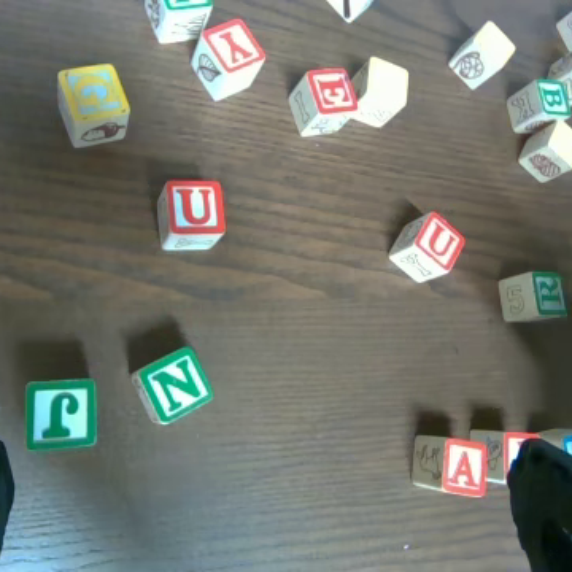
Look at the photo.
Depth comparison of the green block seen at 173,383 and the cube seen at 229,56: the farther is the cube.
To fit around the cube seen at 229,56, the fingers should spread 4 centimeters.
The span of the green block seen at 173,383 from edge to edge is 3 centimeters.
